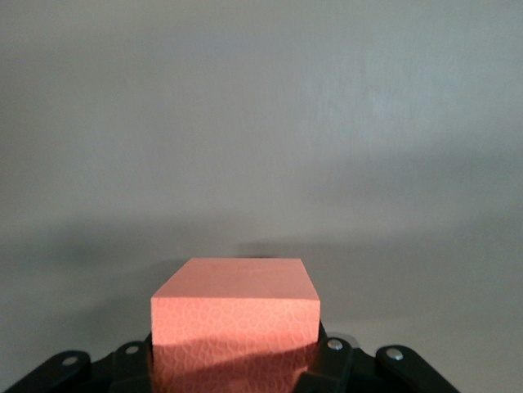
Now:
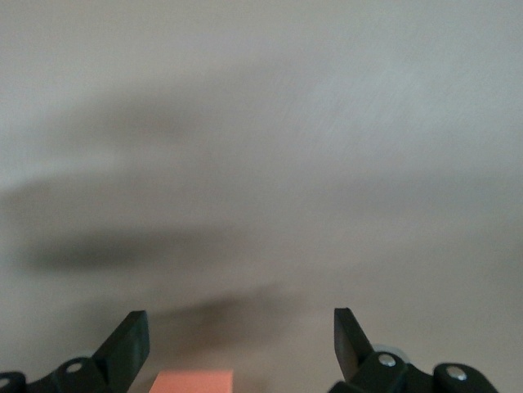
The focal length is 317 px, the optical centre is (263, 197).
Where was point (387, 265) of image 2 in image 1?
[510, 308]
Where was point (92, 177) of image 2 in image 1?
[173, 218]
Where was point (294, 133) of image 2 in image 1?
[404, 160]
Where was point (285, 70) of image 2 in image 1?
[394, 88]
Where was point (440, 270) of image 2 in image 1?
out of view
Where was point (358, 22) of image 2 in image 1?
[479, 28]
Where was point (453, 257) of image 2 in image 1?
out of view
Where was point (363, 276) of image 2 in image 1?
[481, 320]
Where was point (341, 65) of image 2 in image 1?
[459, 79]
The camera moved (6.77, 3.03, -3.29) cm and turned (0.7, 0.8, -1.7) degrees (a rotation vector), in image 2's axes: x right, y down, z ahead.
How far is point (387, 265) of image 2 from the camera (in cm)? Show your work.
Same point in image 1: (510, 308)
Lens distortion: small
Corrected for the turn = (510, 308) rotated by (-0.7, -0.8, 1.7) degrees = (501, 318)
Parallax in x = 501 − 387 = 114 px
Pixels from centre = 501 − 263 = 238 px
Depth = (focal length × move right − pixels from centre × move ahead) ÷ parallax = (317 × 6.77 − 238 × (-3.29)) ÷ 114 = (2146.09 − (-783.02)) ÷ 114 = 2929.11 ÷ 114 = 25.7 cm
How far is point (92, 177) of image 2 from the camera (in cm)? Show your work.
Same point in image 1: (173, 218)
Lens distortion: small
Corrected for the turn = (173, 218) rotated by (-0.7, -0.8, 1.7) degrees = (167, 219)
Parallax in x = 167 − 92 = 75 px
Pixels from centre = 167 − 263 = -96 px
Depth = (focal length × move right − pixels from centre × move ahead) ÷ parallax = (317 × 6.77 − (-96) × (-3.29)) ÷ 75 = (2146.09 − 315.84) ÷ 75 = 1830.25 ÷ 75 = 24.4 cm
